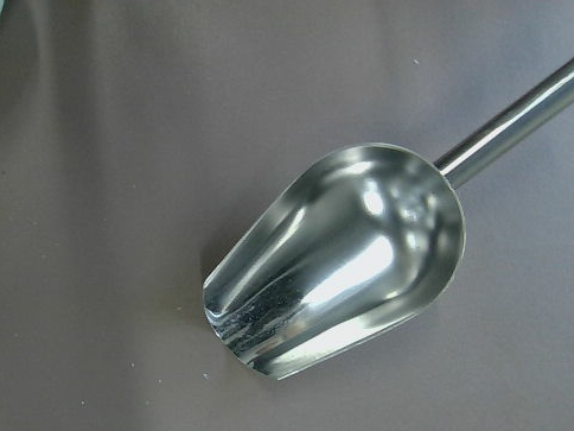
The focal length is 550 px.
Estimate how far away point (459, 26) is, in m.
0.327
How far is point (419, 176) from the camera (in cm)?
28.6
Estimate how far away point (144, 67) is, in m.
0.326
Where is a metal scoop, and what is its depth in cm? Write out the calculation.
Position in the image: (343, 267)
Edges: (377, 144), (447, 284)
Apparent size = sqrt((447 - 377)^2 + (284 - 144)^2) = 157 px
Real size: about 8.3 cm
Distance = focal length * real size / apparent size = 550 * 8.3 / 157 = 29.1 cm
